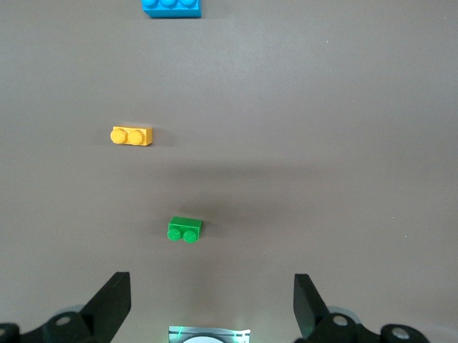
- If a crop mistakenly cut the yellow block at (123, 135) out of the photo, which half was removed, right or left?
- Left.
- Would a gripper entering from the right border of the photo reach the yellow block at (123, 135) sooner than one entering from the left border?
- No.
